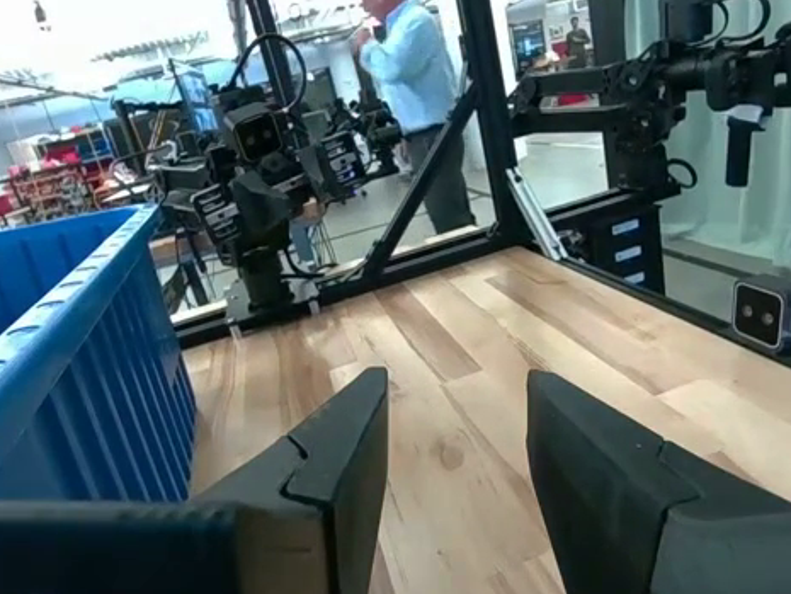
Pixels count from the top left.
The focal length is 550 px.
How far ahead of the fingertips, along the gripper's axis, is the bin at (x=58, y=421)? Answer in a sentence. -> The remaining forward travel before the fingers are even with the bin at (x=58, y=421) is 8.1 centimetres.
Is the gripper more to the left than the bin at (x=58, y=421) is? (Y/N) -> N
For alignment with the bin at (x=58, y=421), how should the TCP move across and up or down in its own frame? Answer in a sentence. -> To center the bin at (x=58, y=421) on the tool axis, the gripper moves 14.5 centimetres left and 5.7 centimetres down.
